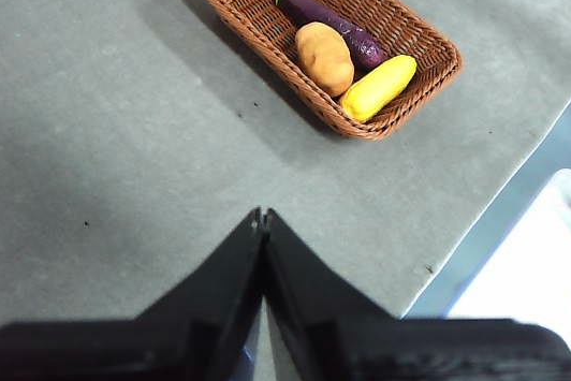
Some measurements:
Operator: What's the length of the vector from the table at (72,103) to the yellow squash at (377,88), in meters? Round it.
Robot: That's roughly 0.32 meters.
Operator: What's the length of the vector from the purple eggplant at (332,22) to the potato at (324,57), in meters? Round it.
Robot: That's roughly 0.08 meters.
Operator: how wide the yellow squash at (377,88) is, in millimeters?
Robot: That'd be about 39 millimeters.
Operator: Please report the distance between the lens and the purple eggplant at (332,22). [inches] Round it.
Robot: Looks like 23 inches.
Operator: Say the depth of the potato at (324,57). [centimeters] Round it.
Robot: Somewhere near 53 centimeters.
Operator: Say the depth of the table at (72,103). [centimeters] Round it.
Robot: Approximately 51 centimeters.
